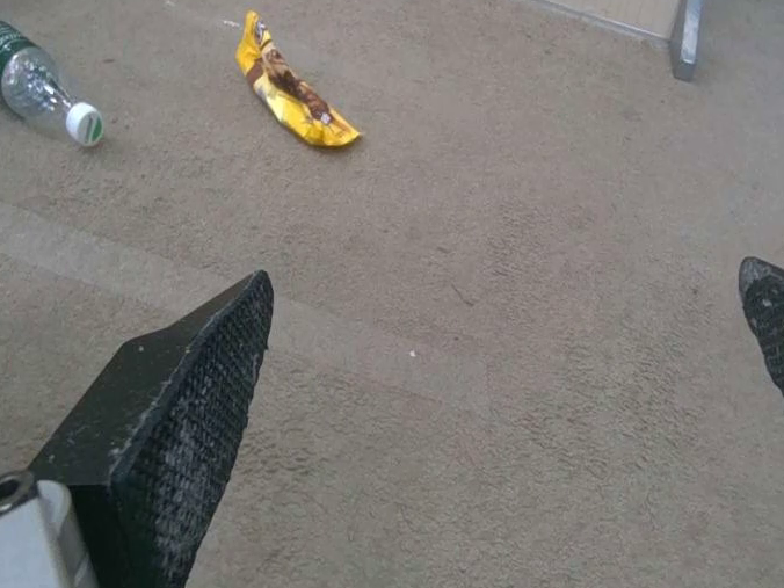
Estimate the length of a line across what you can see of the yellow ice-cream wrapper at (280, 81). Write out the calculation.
Actual size ≈ 18.5 cm
Edges: (242, 37), (335, 146)
Apparent size = √((335 - 242)² + (146 - 37)²) = 143 px
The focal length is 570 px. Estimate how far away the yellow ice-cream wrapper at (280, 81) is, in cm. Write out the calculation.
Distance = focal length · actual size / apparent size = 570 · 18.5 / 143 = 73.7 cm
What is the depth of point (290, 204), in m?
0.62
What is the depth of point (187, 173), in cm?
61.9
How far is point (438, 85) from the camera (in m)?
0.86
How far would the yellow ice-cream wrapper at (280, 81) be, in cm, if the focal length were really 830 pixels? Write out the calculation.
Distance = focal length · actual size / apparent size = 830 · 18.5 / 143 = 107.4 cm
